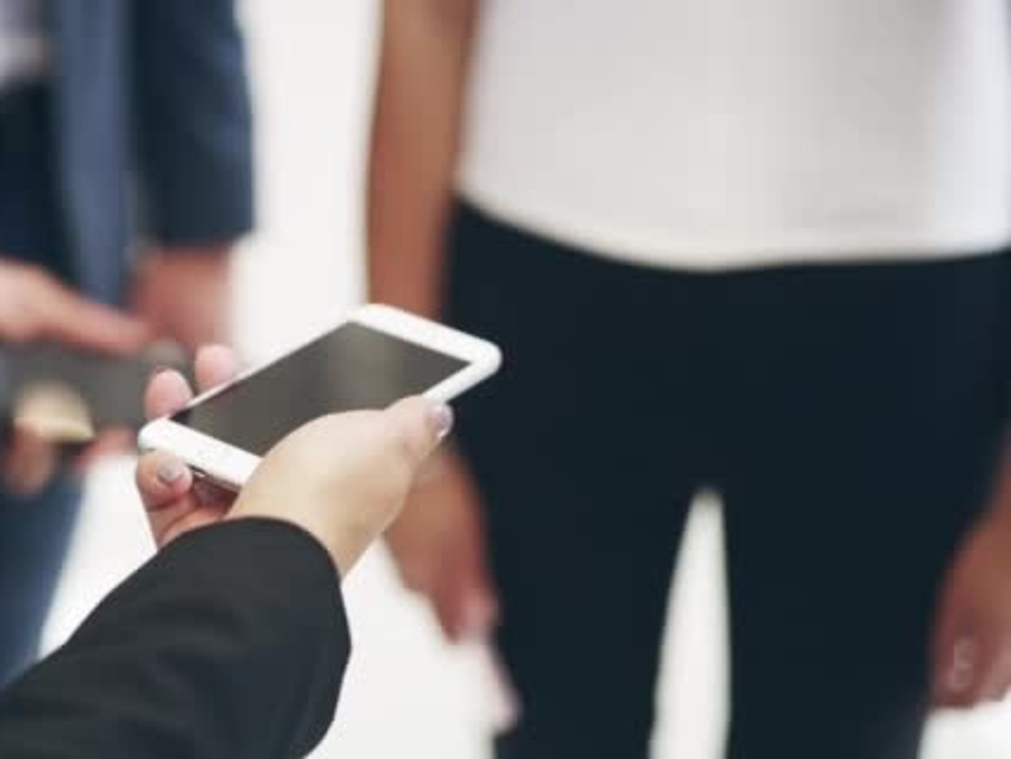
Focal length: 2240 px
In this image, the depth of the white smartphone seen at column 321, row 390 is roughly 78.9 cm.
